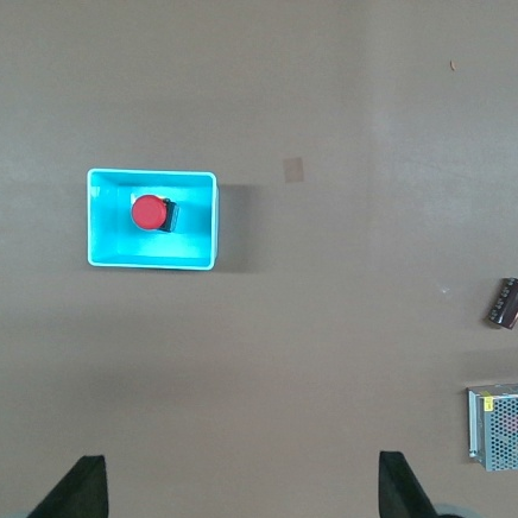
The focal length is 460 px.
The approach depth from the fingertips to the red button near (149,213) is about 34.9cm.
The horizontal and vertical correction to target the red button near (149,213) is 12.7cm left and 11.6cm up.
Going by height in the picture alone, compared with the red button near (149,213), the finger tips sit lower.
